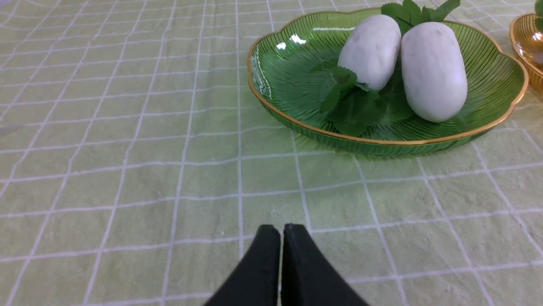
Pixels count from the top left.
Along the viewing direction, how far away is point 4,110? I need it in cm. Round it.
I'd say 40 centimetres.
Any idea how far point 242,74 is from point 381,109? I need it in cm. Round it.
~16 centimetres
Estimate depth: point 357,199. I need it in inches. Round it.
It's about 11 inches away.
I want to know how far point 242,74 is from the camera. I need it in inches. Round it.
Somewhere near 17 inches.
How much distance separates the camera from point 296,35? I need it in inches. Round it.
17 inches.
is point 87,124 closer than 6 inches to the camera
No
